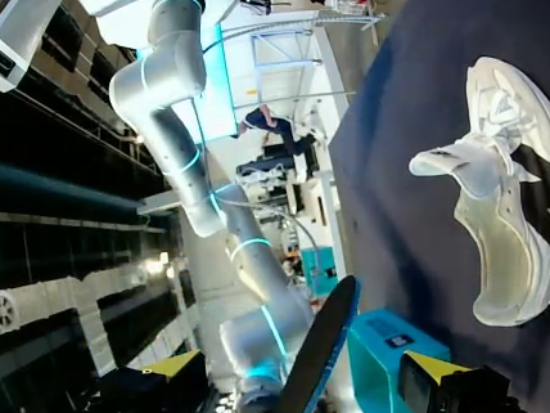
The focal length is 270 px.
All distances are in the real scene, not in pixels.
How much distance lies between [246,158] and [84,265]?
12.885 feet

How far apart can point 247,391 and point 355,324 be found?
1.347 feet

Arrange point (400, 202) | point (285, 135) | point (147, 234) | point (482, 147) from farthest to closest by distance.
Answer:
point (147, 234) → point (285, 135) → point (400, 202) → point (482, 147)

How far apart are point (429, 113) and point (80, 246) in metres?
5.636

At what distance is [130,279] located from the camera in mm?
5560

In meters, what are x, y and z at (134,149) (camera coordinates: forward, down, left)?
(6.334, -1.591, 3.656)

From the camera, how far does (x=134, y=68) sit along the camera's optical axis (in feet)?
1.333

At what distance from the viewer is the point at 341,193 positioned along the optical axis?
1056 mm

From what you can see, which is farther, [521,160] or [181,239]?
[181,239]

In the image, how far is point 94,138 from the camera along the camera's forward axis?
4.760 m

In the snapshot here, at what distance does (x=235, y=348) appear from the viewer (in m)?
0.422

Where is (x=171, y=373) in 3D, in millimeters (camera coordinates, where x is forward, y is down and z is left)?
(74, 54, 37)

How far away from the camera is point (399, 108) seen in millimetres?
497

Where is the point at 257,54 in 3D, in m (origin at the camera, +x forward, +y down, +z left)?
(3.101, -1.957, 0.264)

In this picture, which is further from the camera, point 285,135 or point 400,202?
point 285,135

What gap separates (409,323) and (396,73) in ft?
1.898

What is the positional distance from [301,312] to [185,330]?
7831 millimetres

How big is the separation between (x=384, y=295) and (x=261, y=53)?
3.294m

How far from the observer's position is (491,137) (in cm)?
17.6

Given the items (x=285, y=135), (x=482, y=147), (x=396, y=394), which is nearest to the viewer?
(x=482, y=147)

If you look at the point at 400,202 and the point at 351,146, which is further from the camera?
the point at 351,146

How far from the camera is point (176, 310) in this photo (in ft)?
23.190

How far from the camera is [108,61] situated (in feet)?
14.461
